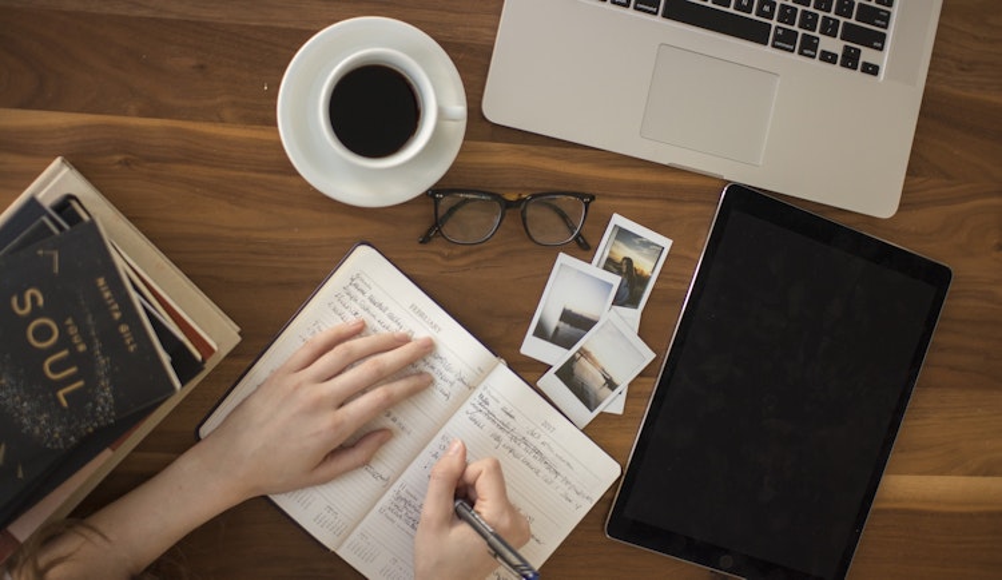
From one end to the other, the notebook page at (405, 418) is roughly 0.231 metres.
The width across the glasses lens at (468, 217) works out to 0.053 metres.
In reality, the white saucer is 0.145 metres wide.
